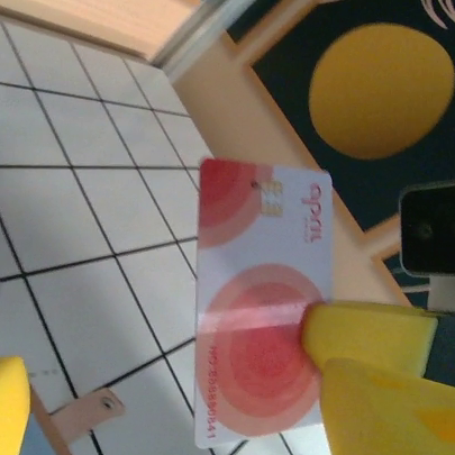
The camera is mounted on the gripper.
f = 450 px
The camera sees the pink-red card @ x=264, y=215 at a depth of 14.3 centimetres.
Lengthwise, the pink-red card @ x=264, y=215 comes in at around 8.5 centimetres.
